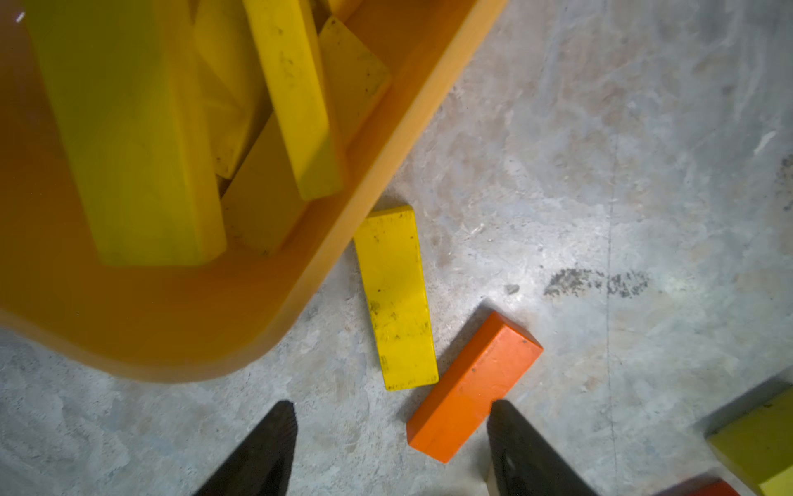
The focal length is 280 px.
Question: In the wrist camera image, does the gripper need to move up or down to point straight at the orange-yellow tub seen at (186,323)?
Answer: up

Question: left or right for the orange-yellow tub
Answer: left

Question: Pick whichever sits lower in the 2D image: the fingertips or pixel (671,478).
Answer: pixel (671,478)

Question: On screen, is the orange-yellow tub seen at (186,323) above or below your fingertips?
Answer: above

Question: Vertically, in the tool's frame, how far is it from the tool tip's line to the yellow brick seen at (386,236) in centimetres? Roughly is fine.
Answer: up 4

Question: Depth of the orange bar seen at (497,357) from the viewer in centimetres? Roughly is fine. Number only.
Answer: 15

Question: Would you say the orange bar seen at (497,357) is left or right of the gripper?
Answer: right

